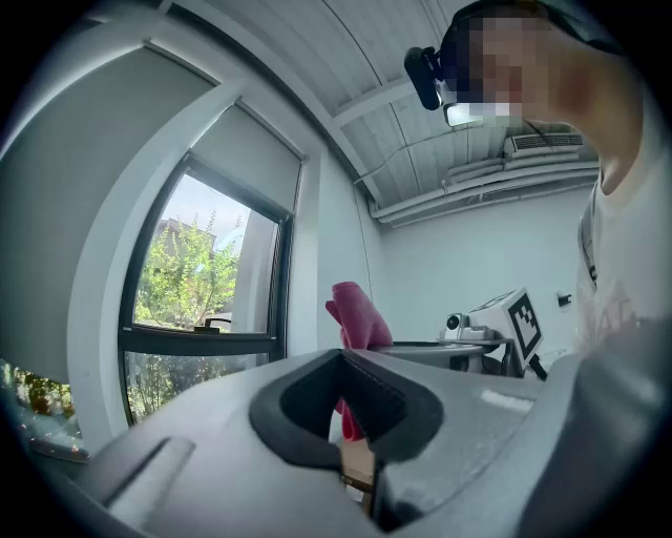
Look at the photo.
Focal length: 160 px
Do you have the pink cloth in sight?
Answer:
yes
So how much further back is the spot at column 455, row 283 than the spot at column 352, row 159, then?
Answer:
roughly 0.265 m
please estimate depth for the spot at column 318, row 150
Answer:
roughly 1.201 m
